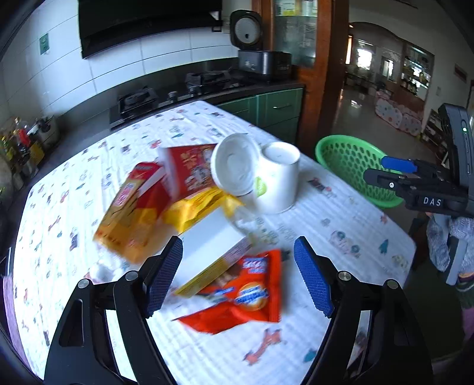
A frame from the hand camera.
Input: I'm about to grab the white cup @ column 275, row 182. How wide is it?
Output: 57 millimeters
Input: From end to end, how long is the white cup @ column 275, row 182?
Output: 102 millimeters
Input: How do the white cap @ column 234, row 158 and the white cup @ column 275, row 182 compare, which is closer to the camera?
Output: The white cup
